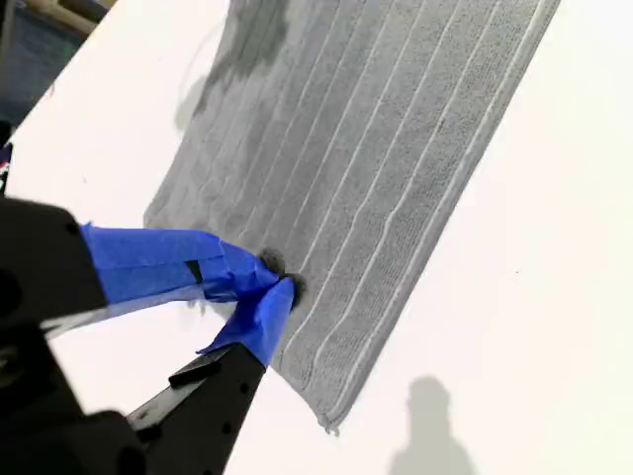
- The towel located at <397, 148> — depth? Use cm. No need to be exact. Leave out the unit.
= 27
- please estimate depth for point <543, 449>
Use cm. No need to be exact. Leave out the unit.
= 19
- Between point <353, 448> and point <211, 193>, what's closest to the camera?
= point <353, 448>
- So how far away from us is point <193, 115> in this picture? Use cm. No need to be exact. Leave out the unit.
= 42
